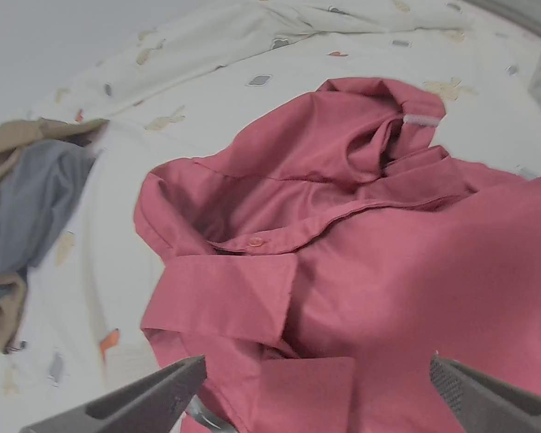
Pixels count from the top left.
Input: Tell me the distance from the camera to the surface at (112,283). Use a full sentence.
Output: From the lens, the surface at (112,283) is about 248 mm away.
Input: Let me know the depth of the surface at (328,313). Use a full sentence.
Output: In camera coordinates, the surface at (328,313) has a depth of 132 mm.
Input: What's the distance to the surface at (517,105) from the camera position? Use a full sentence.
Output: From the look of it, the surface at (517,105) is 221 mm from the camera.
